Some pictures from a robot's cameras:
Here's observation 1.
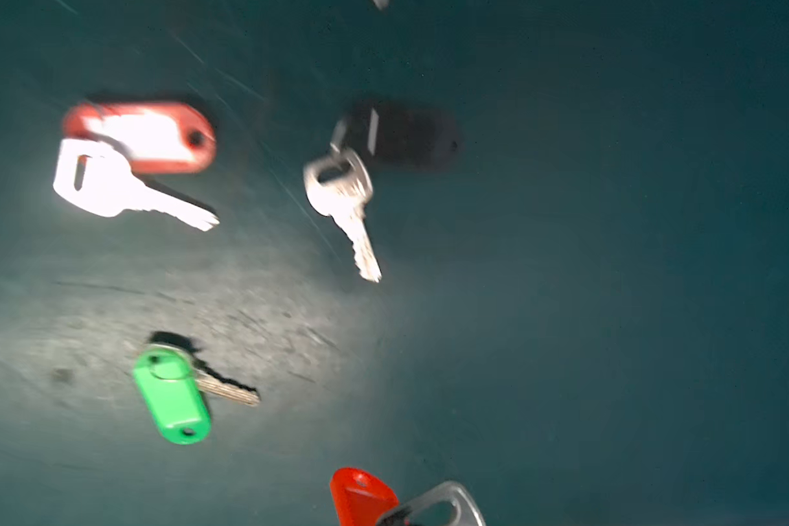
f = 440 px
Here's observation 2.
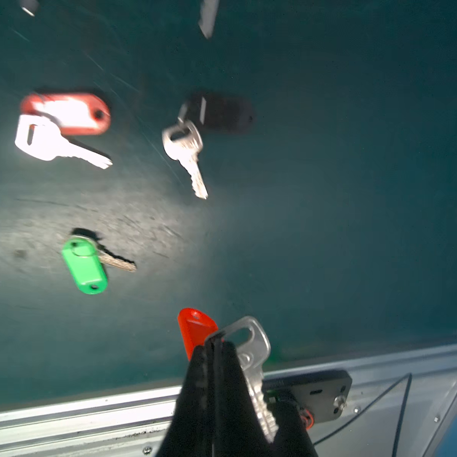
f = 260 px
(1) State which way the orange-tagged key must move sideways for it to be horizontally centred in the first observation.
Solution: Right.
